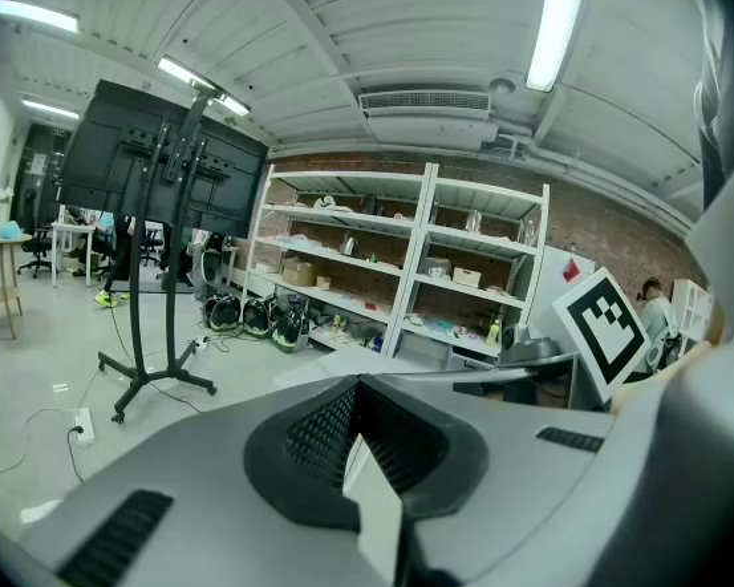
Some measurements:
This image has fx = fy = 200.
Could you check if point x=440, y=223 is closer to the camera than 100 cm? No.
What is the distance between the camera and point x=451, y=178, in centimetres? About 207.3 cm.
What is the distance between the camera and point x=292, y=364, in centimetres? About 169.6 cm.
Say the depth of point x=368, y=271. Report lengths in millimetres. About 2497 mm.
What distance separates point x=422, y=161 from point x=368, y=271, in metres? About 1.562 m.
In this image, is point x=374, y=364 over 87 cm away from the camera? Yes.
